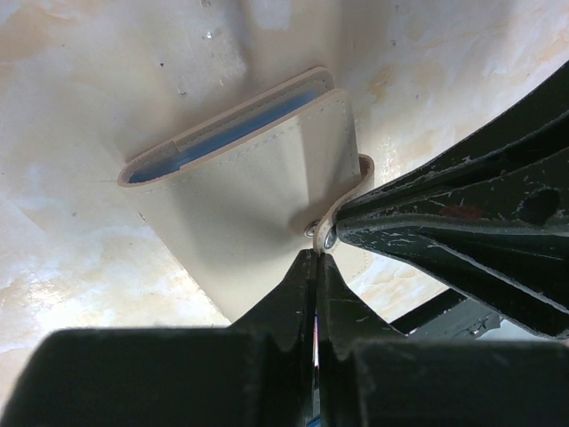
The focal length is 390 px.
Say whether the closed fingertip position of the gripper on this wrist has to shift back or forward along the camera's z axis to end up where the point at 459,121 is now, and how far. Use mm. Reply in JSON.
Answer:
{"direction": "forward", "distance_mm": 35}

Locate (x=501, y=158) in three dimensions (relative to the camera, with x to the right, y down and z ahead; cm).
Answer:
(5.5, -1.4, 9.2)

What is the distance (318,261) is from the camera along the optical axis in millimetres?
130

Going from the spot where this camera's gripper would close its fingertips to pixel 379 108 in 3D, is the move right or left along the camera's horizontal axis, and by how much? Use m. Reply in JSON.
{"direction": "right", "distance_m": 0.027}

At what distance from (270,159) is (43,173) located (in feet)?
0.214

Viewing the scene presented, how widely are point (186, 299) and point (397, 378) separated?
15.6 cm

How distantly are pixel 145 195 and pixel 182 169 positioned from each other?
1.4 centimetres

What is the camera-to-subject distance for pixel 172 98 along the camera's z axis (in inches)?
4.60

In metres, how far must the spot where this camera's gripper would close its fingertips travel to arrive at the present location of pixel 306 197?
0.027

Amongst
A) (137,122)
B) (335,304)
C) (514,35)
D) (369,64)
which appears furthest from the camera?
(514,35)

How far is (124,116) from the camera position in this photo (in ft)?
0.375

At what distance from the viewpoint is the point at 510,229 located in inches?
3.18

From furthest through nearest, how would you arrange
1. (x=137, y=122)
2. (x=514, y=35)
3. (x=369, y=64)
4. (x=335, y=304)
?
(x=514, y=35) > (x=369, y=64) > (x=137, y=122) > (x=335, y=304)

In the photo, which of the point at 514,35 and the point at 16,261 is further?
the point at 514,35

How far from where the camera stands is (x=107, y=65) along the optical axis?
0.104m

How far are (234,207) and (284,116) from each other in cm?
3.5

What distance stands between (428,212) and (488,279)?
0.040 m

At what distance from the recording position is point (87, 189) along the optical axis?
0.123 metres

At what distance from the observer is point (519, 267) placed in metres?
0.104

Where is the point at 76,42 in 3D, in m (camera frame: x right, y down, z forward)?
(-0.051, -0.042, 0.098)

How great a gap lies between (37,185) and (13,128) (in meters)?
0.018

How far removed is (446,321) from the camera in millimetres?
354

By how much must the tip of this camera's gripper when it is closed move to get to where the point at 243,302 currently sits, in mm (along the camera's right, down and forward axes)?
(-29, 18, 16)

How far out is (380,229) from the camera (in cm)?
12.4

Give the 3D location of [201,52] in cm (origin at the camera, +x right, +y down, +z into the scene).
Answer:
(-2.4, -4.6, 11.2)

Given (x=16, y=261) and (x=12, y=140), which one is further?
(x=16, y=261)

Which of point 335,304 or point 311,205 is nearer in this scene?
point 335,304
